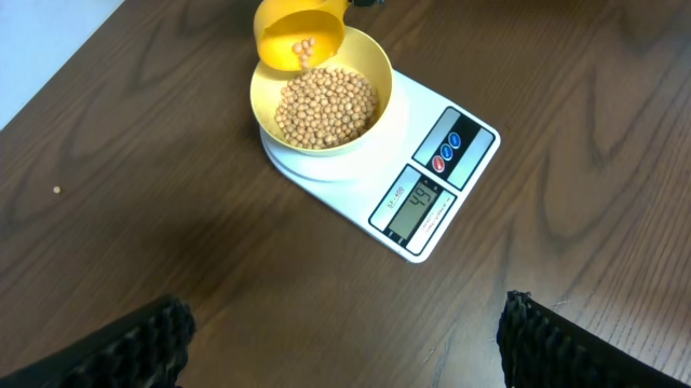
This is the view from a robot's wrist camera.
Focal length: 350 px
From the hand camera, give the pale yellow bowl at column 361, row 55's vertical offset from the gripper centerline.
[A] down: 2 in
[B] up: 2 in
[B] up: 2 in
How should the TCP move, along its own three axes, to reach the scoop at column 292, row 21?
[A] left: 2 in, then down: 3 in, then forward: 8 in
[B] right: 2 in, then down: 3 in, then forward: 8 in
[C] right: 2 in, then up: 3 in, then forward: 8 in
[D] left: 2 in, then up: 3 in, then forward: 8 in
[D] left: 2 in, then up: 3 in, then forward: 8 in
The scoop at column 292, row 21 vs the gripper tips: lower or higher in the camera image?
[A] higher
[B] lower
[A] higher
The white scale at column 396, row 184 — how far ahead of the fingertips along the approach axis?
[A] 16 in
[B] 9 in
[B] 9 in
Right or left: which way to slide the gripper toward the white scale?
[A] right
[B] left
[A] right
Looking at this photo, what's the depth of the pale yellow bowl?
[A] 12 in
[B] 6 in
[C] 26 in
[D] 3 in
[A] 12 in
